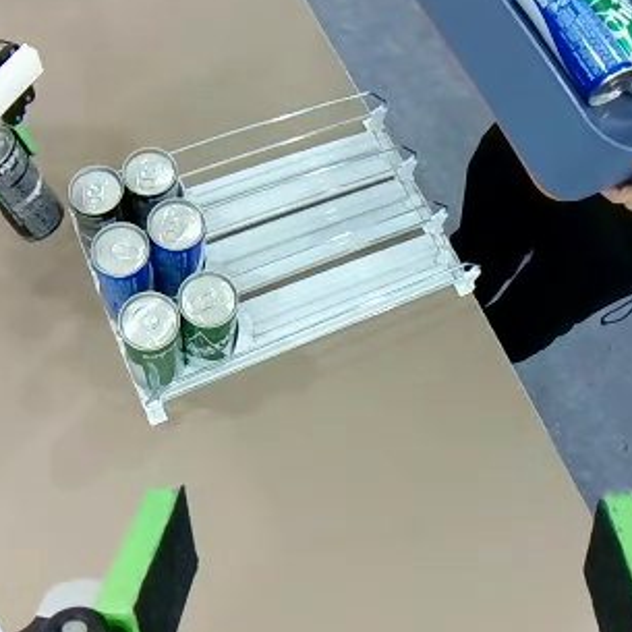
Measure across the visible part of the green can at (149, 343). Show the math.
Actual size ≈ 4.7 cm
Endpoints: (123, 343), (179, 343)
Size in pixels = 179 − 123 = 56 px
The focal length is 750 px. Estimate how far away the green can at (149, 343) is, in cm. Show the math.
Distance from the camera = focal length × actual size ÷ size in pixels = 750 × 4.7 ÷ 56 = 62.9 cm
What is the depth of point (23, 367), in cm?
69.8
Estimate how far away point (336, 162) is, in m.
0.852
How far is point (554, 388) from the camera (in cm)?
182.3
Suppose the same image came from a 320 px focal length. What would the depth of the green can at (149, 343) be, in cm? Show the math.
Distance from the camera = focal length × actual size ÷ size in pixels = 320 × 4.7 ÷ 56 = 26.9 cm
